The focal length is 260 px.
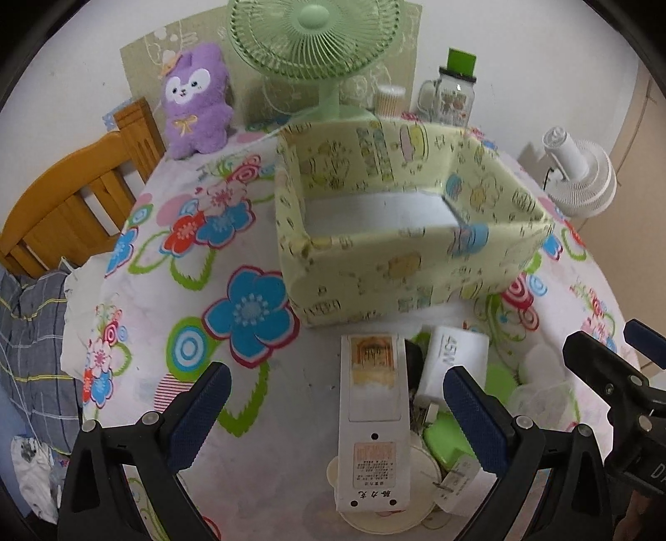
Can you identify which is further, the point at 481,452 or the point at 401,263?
the point at 401,263

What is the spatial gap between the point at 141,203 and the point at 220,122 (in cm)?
18.8

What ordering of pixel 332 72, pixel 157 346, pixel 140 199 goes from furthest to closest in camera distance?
pixel 140 199, pixel 332 72, pixel 157 346

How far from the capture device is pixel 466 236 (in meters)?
0.125

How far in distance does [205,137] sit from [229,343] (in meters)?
0.363

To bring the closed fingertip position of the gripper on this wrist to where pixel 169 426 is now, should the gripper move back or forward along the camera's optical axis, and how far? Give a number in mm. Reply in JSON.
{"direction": "back", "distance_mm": 70}

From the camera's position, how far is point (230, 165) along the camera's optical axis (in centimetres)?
33.4

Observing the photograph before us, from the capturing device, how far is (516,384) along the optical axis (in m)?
0.165

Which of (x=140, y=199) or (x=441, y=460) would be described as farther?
(x=140, y=199)

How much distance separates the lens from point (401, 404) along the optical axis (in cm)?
14.4

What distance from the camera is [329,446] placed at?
0.507ft

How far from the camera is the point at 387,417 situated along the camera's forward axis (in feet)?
0.459

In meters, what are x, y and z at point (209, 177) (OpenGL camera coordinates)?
(-0.188, 0.169, -0.321)

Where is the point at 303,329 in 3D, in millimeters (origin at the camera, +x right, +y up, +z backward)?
(-26, -30, -200)

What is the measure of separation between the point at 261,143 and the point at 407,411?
431mm

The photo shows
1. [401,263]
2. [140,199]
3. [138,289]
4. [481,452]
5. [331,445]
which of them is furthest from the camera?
[140,199]

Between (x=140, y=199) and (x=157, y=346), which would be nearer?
(x=157, y=346)

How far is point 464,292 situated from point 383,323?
0.071 metres

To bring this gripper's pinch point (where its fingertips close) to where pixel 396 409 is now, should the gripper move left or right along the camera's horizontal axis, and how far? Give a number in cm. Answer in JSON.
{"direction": "right", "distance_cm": 3.7}

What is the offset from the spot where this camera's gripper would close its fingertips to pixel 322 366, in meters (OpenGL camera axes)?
(-0.010, -0.021, -0.054)

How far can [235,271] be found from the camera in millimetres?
230

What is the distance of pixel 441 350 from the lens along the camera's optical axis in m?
0.162

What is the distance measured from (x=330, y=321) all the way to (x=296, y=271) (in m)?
0.076

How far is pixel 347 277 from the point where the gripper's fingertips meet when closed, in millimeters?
43

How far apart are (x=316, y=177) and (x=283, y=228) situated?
143mm

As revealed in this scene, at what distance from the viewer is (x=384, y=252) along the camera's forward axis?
122 mm

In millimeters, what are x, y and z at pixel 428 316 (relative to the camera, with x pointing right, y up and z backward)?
(78, -21, -205)
